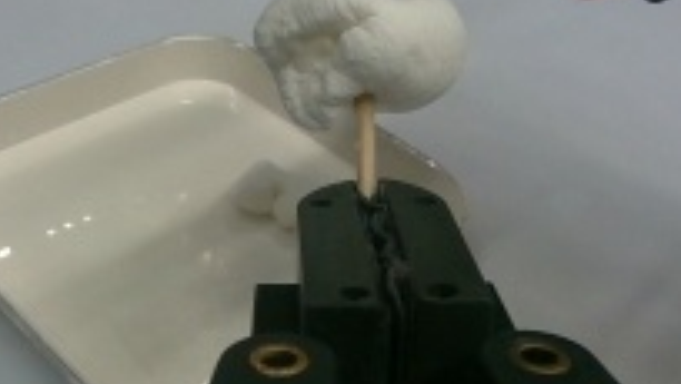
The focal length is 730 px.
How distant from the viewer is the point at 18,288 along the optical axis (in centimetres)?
21.5

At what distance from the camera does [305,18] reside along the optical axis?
9.5 centimetres

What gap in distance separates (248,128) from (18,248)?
4.11 inches

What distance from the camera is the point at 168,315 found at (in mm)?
218

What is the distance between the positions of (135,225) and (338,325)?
180 mm

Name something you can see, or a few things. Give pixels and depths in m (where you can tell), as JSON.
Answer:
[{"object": "white tray", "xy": [5, 135], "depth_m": 0.258}, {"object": "thin wooden skewer", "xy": [362, 148]}, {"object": "white marshmallow", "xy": [358, 48], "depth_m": 0.106}]

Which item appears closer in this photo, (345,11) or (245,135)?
(345,11)

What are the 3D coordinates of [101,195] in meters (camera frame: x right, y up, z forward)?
(-0.085, -0.001, 0.252)

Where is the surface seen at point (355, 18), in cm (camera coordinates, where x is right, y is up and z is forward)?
(0.2, 2.5, 10.5)

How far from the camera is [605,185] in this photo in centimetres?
31.3

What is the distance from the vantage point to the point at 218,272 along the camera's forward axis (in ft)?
0.772

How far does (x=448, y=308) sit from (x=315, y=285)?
1.5cm

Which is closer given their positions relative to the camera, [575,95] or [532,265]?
[532,265]

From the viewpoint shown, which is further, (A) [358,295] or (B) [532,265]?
(B) [532,265]

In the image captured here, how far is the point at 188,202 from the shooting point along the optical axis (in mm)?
257

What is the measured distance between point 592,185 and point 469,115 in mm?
62

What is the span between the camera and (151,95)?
0.300 m

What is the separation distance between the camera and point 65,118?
0.275 meters
